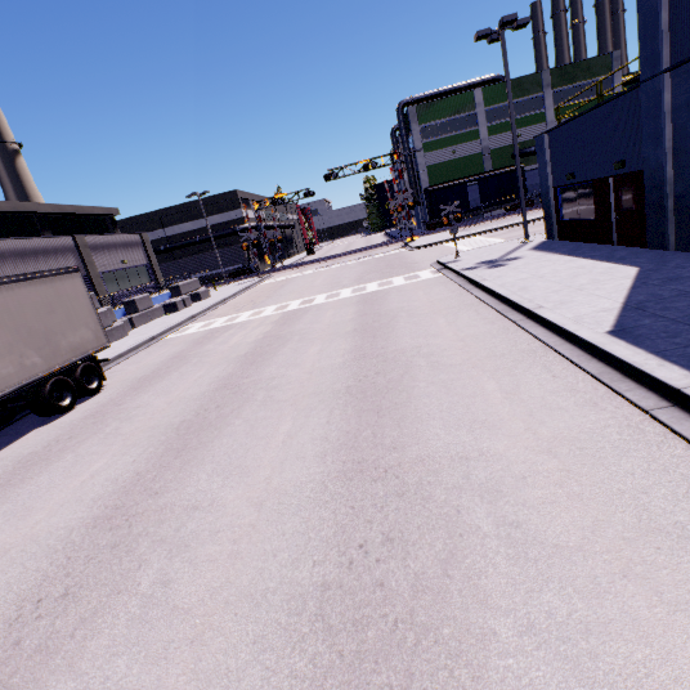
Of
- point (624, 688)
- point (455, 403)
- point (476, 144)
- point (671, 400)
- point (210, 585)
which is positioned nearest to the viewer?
point (624, 688)

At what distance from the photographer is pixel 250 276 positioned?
4982 centimetres

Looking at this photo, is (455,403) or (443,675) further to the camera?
(455,403)

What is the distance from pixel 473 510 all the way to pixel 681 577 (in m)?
1.77

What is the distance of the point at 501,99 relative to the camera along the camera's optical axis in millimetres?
48863

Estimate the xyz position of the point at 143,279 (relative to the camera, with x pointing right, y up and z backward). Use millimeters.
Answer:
(-16245, 5295, -33644)

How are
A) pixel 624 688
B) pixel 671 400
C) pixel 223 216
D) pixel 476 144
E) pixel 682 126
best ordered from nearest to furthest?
pixel 624 688 → pixel 671 400 → pixel 682 126 → pixel 476 144 → pixel 223 216

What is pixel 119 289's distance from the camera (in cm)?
3033

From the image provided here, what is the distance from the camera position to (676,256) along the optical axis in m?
11.4

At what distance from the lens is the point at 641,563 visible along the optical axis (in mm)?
3381

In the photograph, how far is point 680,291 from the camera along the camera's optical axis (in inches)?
338

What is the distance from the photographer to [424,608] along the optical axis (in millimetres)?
3499

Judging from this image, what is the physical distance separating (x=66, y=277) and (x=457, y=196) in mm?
43461

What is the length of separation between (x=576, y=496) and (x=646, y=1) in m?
14.1

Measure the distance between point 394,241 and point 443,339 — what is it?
39.6m

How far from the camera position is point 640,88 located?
1191cm

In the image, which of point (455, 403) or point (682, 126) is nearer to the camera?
point (455, 403)

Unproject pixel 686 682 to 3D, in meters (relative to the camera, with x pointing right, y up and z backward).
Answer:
(2.15, -2.12, -2.56)

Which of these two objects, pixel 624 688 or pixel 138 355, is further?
pixel 138 355

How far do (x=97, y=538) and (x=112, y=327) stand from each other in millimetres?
19863

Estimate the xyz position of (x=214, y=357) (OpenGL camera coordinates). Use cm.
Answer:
(-456, -41, -1454)

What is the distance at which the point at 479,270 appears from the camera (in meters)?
16.7

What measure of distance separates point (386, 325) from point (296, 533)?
29.2 ft
